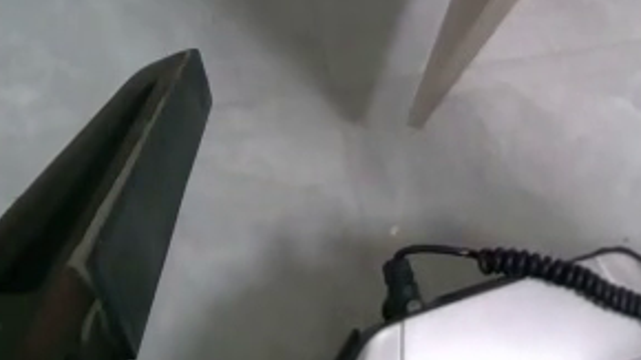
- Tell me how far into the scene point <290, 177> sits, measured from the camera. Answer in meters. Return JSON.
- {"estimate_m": 0.85}
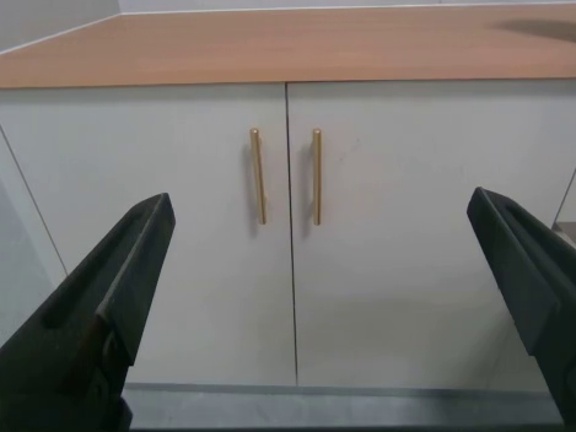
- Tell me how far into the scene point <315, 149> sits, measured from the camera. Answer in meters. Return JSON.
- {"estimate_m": 0.51}
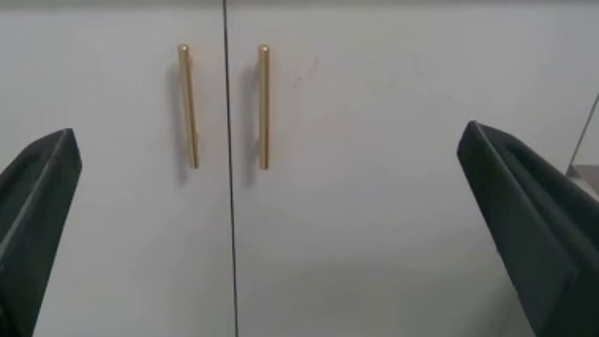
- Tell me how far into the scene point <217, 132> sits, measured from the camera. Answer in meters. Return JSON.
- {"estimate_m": 0.59}
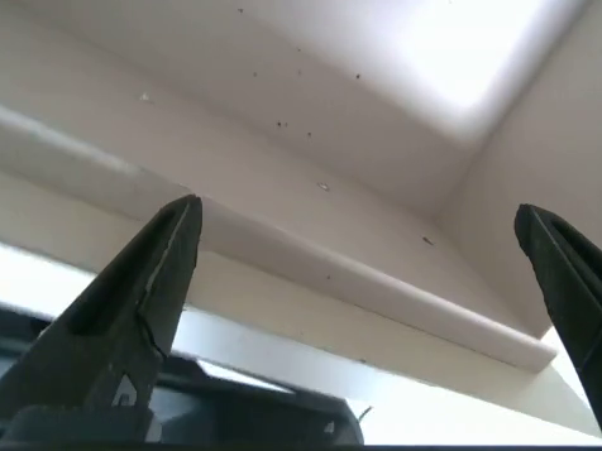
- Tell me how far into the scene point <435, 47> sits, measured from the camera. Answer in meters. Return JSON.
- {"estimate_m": 0.25}
